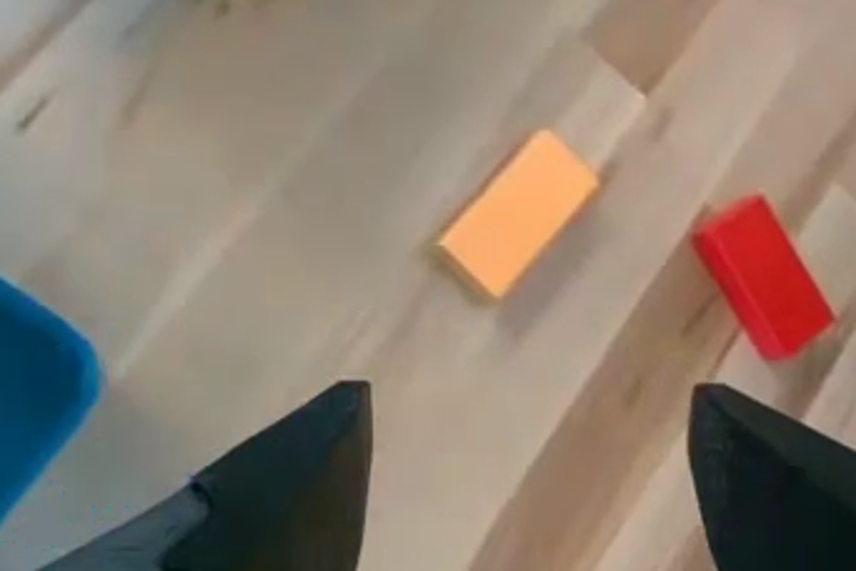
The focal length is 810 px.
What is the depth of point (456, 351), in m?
0.293
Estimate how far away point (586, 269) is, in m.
0.311
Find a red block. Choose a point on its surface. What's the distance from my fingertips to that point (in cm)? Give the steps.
Where the fingertips would meet: at (546, 425), depth ≈ 11.0 cm
Red block: at (759, 276), depth ≈ 31.6 cm
Ahead = object depth - fingertip depth = 31.6 - 11.0 = 20.6 cm
Right of the fingertips ≈ 10.2 cm
Down from the fingertips ≈ -2.2 cm
Straight-line distance = √(ahead² + right² + down²) = √(20.6² + 10.2² + (-2.2)²) = 23.1 cm
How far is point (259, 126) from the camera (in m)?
0.283
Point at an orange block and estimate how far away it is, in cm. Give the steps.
Pixel: (519, 214)
Edges: (460, 278), (574, 151)
Size in the image = √((574 - 460)² + (278 - 151)²) = 171 px
Physical size ≈ 6.3 cm
Distance from the camera = focal length · physical size / size in the image = 810 · 6.3 / 171 = 29.8 cm
